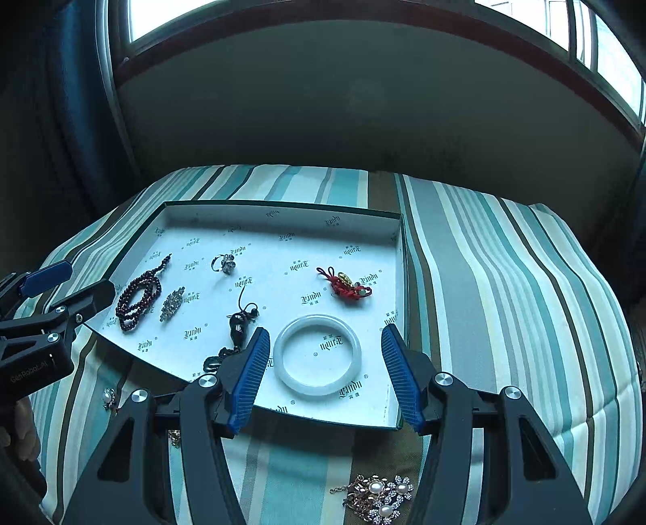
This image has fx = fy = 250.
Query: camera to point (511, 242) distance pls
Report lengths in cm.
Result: About 30 centimetres.
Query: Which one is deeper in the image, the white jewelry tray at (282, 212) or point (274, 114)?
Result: Point (274, 114) is the farther one.
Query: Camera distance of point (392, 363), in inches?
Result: It's about 4 inches away.
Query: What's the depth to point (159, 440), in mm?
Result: About 50 millimetres.
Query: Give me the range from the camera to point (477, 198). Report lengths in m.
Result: I'd say 0.38 metres.
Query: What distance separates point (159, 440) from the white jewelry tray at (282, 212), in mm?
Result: Estimated: 259 millimetres.
